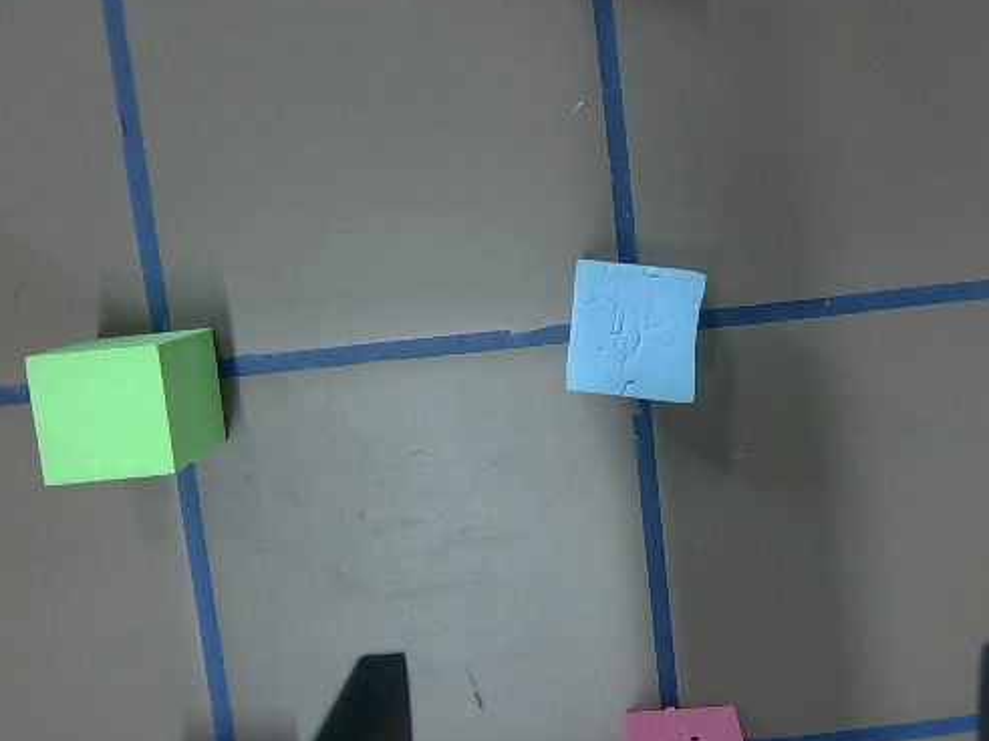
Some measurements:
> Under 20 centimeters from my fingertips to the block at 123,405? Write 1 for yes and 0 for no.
0
